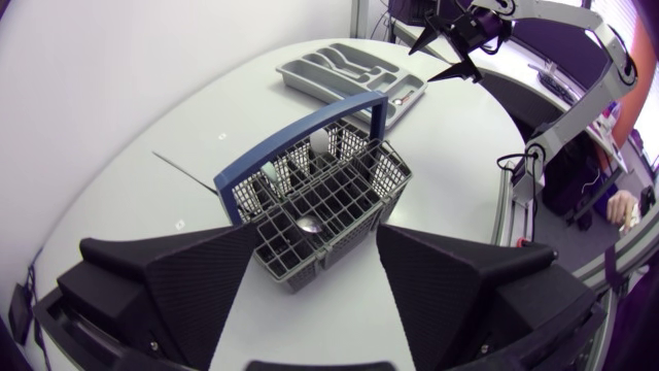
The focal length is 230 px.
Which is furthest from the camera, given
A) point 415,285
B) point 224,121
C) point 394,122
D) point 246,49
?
point 246,49

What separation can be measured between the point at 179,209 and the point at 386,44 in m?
0.96

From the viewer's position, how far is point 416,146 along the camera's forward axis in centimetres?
49.0

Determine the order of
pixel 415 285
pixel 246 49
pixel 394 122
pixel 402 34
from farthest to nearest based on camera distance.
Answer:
1. pixel 402 34
2. pixel 246 49
3. pixel 394 122
4. pixel 415 285

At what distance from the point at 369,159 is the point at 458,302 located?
0.28 m

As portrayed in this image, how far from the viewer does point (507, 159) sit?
468mm

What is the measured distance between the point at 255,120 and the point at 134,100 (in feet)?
1.26

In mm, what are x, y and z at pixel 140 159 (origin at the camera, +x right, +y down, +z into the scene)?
(-465, -23, 477)

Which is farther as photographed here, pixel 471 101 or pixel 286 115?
pixel 471 101

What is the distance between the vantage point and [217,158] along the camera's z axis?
0.47m

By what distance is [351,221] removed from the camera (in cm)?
26.2

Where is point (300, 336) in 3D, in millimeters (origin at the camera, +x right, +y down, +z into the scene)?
(-27, 235, 264)

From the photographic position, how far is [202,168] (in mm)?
456

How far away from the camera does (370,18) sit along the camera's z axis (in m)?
1.24

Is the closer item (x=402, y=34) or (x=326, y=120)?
(x=326, y=120)

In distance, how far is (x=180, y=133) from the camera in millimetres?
531

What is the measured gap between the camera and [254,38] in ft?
2.51

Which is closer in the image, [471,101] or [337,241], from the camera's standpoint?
[337,241]

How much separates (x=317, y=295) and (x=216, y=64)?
0.75m

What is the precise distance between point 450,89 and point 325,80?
422 millimetres

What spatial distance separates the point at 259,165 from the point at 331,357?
0.28m

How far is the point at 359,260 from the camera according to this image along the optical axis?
338mm

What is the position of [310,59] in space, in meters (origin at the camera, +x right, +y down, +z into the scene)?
(-0.029, -0.342, 0.680)
